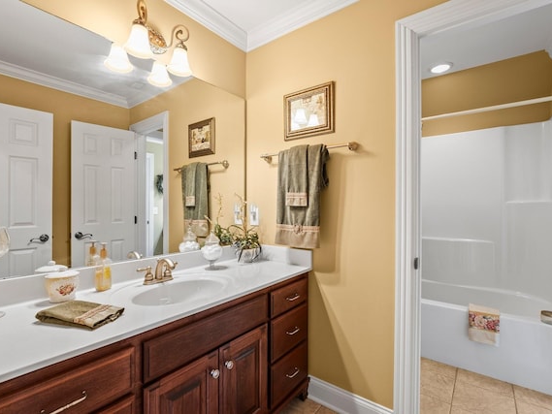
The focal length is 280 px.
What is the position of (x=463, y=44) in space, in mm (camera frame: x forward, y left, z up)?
(2332, -1524, 1330)

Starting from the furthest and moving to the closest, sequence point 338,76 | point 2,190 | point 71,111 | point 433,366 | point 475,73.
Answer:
point 475,73, point 433,366, point 338,76, point 71,111, point 2,190

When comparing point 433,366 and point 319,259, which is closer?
point 319,259

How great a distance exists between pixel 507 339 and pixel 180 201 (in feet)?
7.88

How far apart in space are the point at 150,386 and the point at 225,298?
39 centimetres

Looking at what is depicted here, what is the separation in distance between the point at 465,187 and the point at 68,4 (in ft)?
10.6

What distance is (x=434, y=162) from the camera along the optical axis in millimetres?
2869

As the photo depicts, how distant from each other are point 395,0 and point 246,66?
1090 millimetres

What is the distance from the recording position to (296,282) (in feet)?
5.54

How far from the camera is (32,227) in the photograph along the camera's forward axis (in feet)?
3.73

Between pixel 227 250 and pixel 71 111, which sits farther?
pixel 227 250

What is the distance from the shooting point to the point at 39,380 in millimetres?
678

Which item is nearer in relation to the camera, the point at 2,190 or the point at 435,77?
the point at 2,190

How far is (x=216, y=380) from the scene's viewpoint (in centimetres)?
115

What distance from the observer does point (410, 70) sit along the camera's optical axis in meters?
1.47

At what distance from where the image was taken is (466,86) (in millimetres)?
2779

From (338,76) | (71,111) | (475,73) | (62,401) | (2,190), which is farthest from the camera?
(475,73)

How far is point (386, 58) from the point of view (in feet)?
5.10

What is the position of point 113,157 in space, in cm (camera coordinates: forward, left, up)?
(141, 84, 25)

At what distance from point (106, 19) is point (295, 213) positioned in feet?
4.76

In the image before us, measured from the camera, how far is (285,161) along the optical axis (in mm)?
1819

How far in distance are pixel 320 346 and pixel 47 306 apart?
4.80 ft

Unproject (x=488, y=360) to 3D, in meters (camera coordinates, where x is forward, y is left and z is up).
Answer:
(2.02, -1.49, -1.08)
